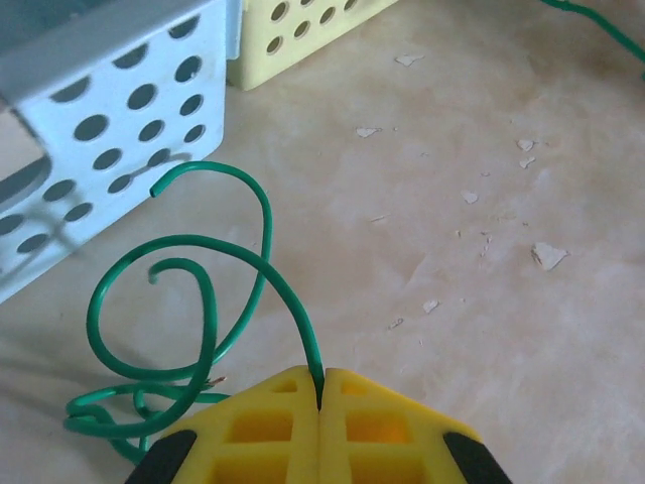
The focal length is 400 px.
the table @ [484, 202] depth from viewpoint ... 6.9 inches
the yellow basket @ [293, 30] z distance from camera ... 6.1 inches
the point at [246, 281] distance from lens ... 5.7 inches
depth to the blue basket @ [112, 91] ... 3.5 inches
